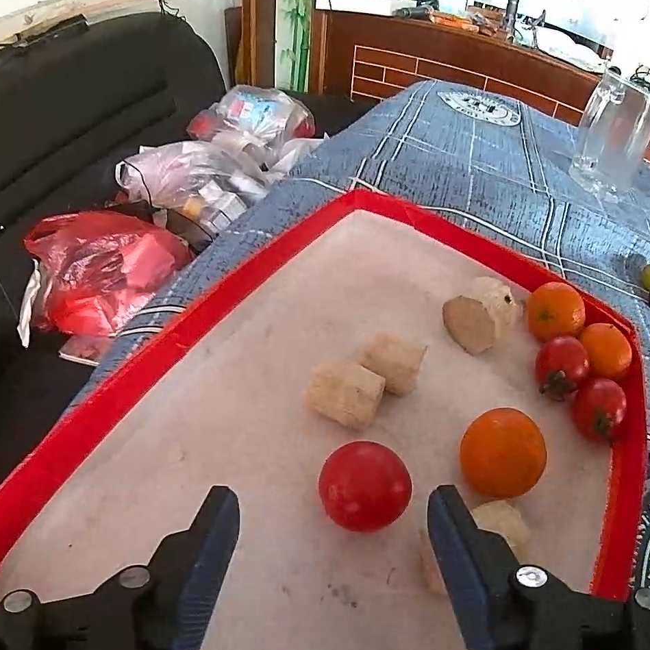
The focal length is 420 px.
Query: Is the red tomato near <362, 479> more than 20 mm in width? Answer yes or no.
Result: yes
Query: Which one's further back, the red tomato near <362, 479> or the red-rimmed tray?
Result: the red-rimmed tray
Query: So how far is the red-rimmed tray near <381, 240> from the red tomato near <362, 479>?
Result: 167 mm
